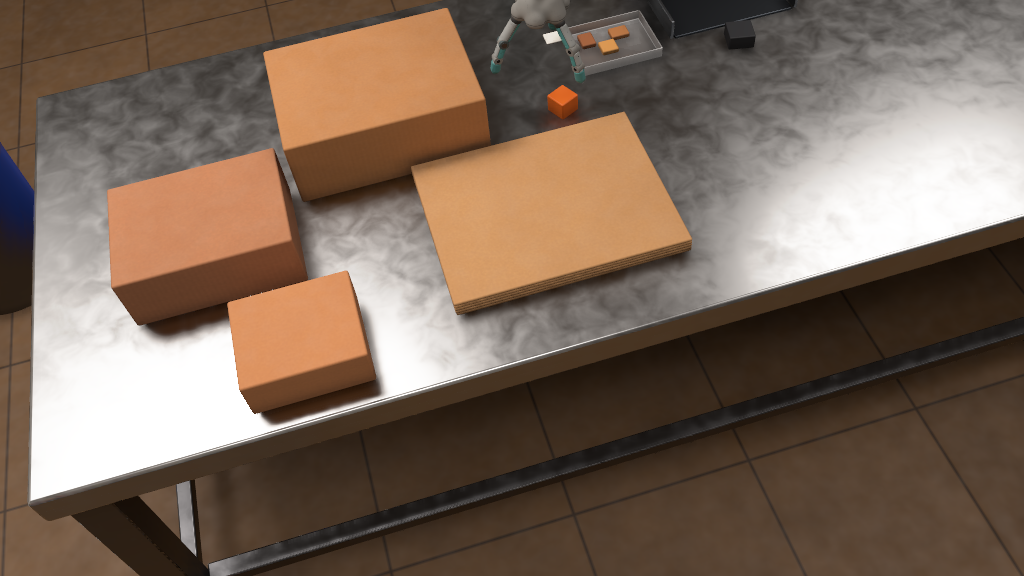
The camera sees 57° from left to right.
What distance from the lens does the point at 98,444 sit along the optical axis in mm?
1674

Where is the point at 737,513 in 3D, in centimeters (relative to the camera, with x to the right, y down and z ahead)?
(59.1, 59.1, 245.0)

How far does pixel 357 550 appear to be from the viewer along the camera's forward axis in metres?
2.462

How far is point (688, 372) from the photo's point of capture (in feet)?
8.892

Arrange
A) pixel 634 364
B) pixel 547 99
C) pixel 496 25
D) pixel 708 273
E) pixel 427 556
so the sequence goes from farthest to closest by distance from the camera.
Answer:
pixel 634 364 → pixel 427 556 → pixel 496 25 → pixel 547 99 → pixel 708 273

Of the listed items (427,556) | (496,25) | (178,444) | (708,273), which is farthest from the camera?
(427,556)

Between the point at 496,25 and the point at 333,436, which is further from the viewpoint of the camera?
the point at 496,25

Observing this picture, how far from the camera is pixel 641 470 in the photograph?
254.0cm

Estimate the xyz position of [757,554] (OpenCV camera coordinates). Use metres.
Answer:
(0.626, 0.680, 2.383)

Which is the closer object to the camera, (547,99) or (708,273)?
(708,273)

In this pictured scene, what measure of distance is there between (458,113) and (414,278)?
35.5 cm

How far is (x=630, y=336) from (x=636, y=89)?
659 mm

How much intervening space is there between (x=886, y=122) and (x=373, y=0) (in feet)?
8.017

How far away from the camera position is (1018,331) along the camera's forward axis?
2.462 meters

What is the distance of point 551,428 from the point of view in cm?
263.4

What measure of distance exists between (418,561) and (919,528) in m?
1.292

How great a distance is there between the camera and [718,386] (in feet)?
8.781

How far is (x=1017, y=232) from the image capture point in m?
1.870

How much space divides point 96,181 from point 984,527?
2309mm

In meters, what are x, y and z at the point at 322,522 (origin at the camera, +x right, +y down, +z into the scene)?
(-0.510, 0.631, 2.515)

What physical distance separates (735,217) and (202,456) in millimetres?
1114

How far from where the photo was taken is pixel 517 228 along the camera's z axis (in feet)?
6.074

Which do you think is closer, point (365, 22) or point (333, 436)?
point (333, 436)
